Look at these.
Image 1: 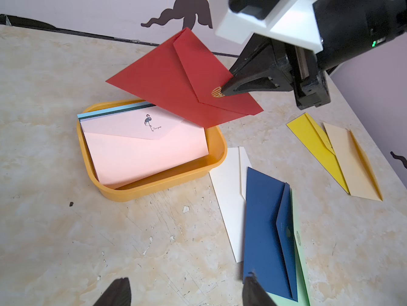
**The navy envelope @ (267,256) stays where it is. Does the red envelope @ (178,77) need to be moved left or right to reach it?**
right

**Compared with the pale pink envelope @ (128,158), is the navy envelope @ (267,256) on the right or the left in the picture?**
right

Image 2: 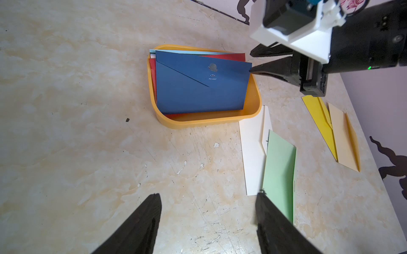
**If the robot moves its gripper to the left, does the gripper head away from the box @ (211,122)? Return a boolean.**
true

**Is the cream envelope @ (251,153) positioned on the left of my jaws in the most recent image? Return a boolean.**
false

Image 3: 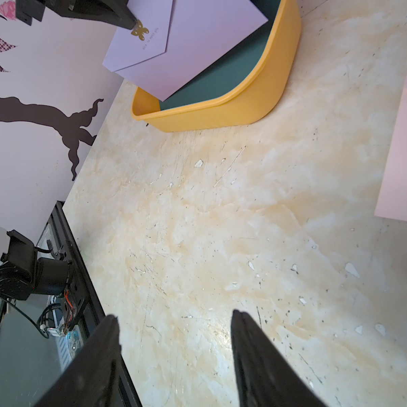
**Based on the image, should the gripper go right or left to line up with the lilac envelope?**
left

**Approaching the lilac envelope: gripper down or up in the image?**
up

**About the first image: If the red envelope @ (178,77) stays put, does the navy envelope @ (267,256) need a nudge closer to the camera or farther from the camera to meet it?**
closer

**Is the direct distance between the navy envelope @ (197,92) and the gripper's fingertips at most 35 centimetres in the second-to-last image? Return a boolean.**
true

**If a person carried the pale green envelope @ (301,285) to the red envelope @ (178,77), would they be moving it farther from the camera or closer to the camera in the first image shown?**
closer

